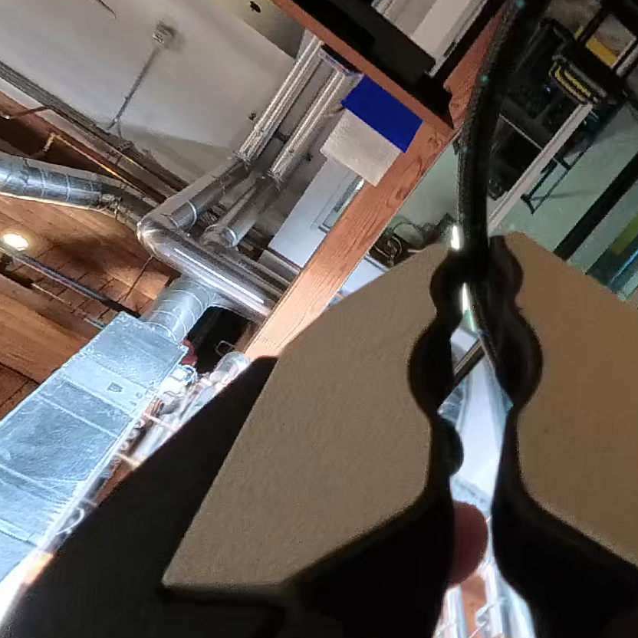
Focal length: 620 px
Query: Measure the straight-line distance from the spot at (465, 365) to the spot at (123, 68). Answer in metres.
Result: Around 3.139 m
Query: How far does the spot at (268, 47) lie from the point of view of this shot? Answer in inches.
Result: Around 174.5 in
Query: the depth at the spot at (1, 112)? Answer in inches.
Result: Around 168.2 in
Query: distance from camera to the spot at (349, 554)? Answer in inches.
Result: Around 2.7 in
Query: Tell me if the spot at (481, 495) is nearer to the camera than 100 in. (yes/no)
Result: No
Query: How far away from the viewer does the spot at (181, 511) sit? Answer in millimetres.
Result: Around 78 mm
